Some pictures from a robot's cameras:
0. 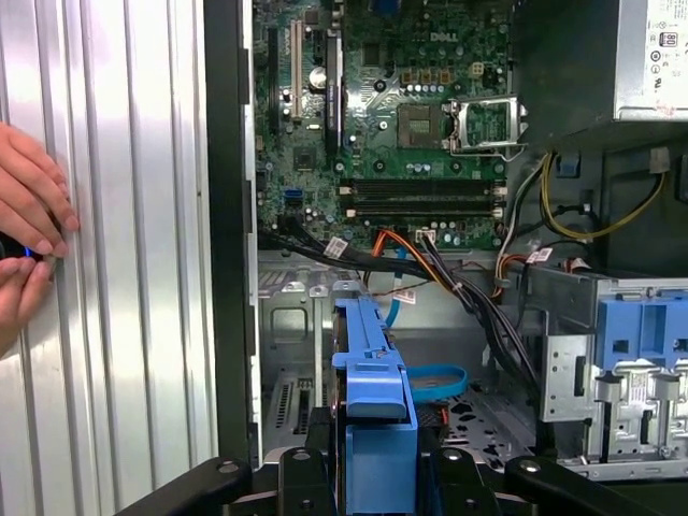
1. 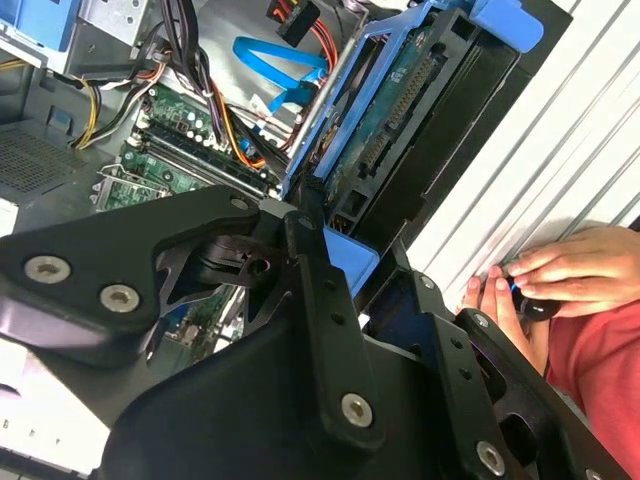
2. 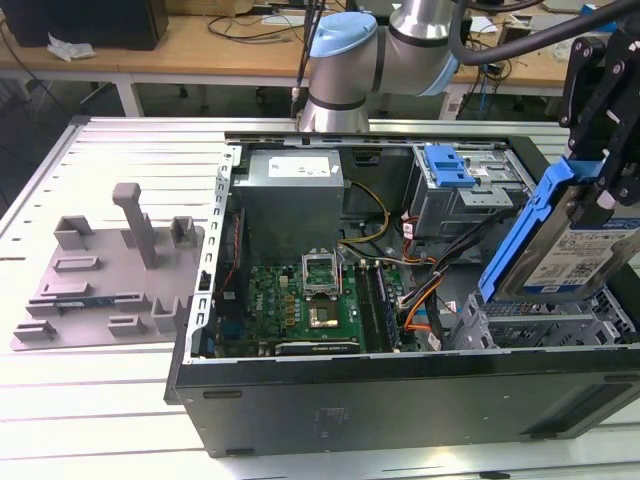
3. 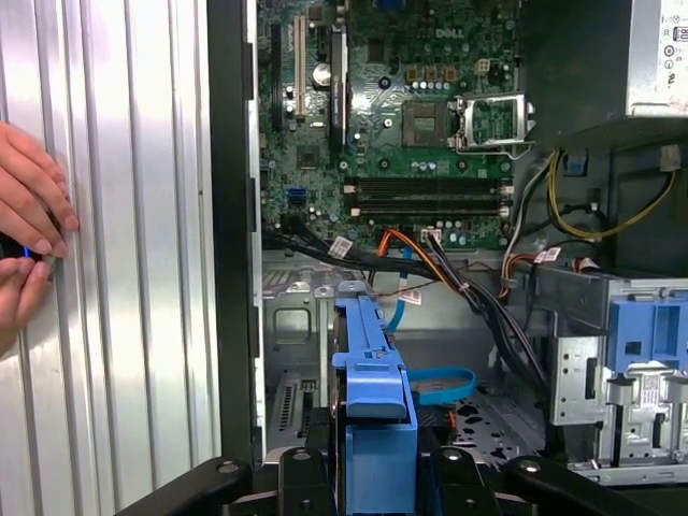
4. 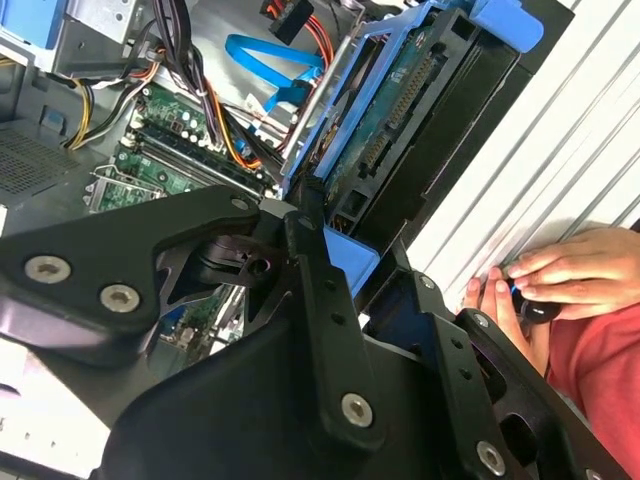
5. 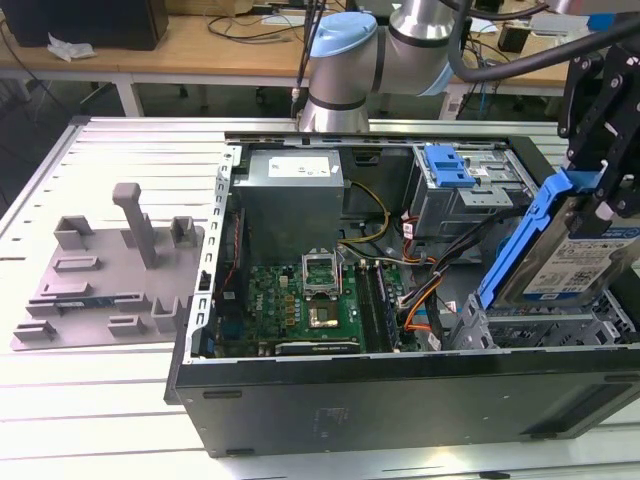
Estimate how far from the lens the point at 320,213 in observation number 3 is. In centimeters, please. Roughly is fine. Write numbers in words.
thirty-nine centimetres
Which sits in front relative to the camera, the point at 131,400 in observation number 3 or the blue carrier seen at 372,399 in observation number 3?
the blue carrier seen at 372,399 in observation number 3
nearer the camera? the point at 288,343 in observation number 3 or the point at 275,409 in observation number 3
the point at 275,409 in observation number 3
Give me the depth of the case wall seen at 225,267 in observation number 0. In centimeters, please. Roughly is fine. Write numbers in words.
twenty-five centimetres
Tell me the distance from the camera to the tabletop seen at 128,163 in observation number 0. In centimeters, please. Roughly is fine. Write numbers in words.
forty-one centimetres
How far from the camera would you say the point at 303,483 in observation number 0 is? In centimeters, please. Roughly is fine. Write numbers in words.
ten centimetres
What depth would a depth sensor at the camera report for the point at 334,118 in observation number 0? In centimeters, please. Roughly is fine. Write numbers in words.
thirty-four centimetres
